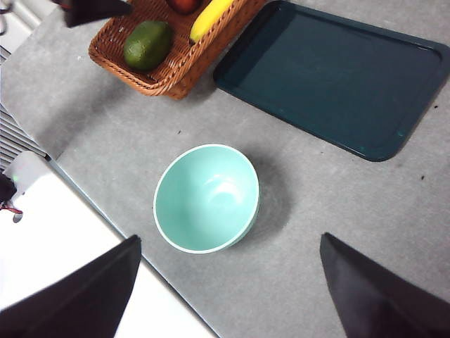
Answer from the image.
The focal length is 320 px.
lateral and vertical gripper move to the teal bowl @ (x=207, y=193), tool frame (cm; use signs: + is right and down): [-3, +10]
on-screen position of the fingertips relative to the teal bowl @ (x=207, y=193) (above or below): below
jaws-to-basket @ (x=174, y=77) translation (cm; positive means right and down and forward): [-7, -3, +32]
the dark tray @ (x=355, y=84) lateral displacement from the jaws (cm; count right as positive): +15
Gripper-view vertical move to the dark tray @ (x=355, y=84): up
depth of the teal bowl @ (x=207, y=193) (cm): 39
